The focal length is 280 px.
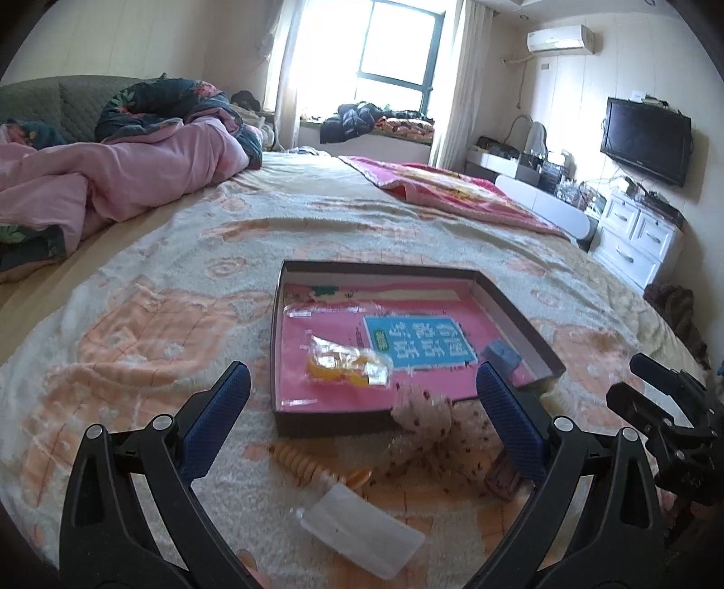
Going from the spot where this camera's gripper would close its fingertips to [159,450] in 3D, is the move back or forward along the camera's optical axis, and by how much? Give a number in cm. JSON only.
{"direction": "back", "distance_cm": 8.2}

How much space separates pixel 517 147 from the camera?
8.185 ft

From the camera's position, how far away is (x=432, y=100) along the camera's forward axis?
109.63 inches

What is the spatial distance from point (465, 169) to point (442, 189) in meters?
2.094

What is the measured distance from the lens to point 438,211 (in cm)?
76.0

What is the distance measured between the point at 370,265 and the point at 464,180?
1.508m

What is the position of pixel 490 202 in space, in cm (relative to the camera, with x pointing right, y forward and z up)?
(50.7, 97.9, 34.1)

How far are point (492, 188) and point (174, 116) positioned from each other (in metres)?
1.727

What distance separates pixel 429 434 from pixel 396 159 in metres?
2.919

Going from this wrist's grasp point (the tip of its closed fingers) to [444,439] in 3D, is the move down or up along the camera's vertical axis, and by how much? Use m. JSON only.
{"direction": "down", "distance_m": 0.072}

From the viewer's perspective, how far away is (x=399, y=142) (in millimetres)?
2606

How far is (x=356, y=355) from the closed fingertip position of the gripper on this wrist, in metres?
0.130

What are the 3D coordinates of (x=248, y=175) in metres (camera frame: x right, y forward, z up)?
(-0.436, 0.954, 0.440)

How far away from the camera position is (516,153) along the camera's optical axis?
2415mm

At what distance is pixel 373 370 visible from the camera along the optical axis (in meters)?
0.242

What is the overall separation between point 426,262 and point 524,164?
2410 mm

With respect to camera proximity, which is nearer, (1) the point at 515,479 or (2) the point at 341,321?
(1) the point at 515,479

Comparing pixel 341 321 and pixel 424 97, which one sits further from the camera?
pixel 424 97

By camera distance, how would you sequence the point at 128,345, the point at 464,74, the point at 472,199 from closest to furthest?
the point at 128,345 → the point at 472,199 → the point at 464,74

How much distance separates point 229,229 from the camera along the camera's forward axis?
50.7 cm

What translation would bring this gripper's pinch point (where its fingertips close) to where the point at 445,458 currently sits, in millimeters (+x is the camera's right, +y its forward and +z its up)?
(61, 37, -87)

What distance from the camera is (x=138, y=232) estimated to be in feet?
1.452

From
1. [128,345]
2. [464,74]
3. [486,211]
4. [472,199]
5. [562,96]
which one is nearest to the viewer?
[128,345]

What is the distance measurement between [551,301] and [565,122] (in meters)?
2.438

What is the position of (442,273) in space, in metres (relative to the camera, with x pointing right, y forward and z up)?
(0.124, 0.415, 0.024)

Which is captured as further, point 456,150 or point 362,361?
point 456,150

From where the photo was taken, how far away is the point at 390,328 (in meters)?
0.320
